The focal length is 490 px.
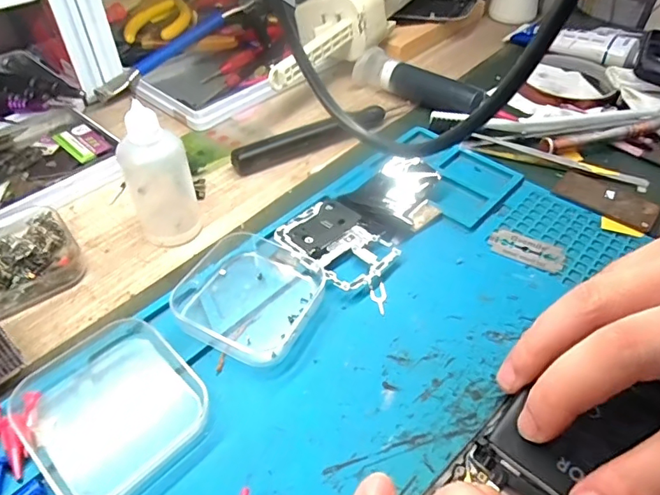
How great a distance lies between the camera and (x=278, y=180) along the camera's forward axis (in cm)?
33.2

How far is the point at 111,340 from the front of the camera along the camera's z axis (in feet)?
0.745

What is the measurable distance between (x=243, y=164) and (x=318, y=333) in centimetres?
14.3

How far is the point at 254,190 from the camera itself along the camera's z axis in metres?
0.326

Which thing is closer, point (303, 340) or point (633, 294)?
point (633, 294)

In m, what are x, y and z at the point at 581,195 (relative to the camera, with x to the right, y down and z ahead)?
(0.161, -0.033, 0.314)

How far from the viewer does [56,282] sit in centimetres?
26.3

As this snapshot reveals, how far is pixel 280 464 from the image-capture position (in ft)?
0.649

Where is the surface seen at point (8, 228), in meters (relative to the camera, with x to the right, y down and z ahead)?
(-0.186, -0.011, 0.285)

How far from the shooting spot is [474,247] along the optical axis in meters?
0.284

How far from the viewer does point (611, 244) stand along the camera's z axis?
0.943 feet

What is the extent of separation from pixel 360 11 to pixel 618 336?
1.040 feet

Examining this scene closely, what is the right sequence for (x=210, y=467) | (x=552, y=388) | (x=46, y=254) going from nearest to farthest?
(x=552, y=388)
(x=210, y=467)
(x=46, y=254)

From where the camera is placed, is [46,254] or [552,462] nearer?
[552,462]

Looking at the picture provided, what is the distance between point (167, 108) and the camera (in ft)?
1.269

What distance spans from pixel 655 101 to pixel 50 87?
45.9 cm

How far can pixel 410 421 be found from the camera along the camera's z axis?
0.211 meters

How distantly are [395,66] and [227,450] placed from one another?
31.2cm

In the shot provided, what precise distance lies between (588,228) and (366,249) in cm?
13.8

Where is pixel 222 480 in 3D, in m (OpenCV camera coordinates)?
(-0.043, 0.092, 0.194)

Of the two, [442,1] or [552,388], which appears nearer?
[552,388]

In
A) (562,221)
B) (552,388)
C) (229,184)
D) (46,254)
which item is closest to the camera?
(552,388)

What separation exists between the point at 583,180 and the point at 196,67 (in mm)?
330
